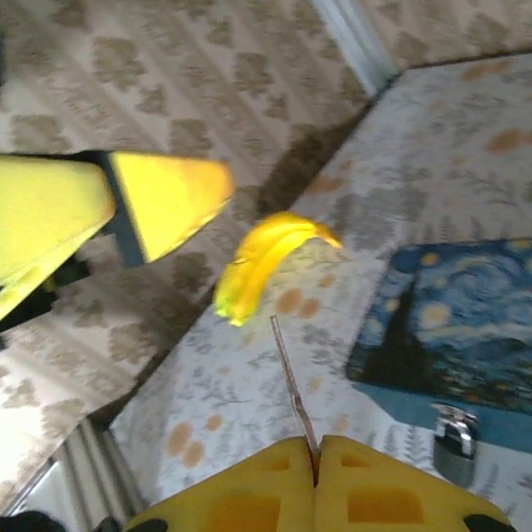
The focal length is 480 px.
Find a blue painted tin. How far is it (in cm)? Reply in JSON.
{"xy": [515, 332], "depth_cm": 29.4}
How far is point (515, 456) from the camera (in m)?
0.323
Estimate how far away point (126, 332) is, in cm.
71.3
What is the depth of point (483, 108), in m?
0.589
